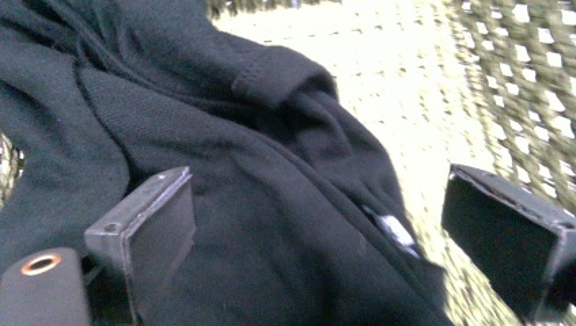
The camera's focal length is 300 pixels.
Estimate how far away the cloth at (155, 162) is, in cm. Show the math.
True size: about 16.8 cm
Endpoints: (26, 162), (390, 162)
Size in pixels = 390 - 26 = 364 px
Distance from the camera = focal length * true size / size in pixels = 300 * 16.8 / 364 = 13.8 cm
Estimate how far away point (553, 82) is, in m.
0.13
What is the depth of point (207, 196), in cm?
13.4
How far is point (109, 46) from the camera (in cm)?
13.6
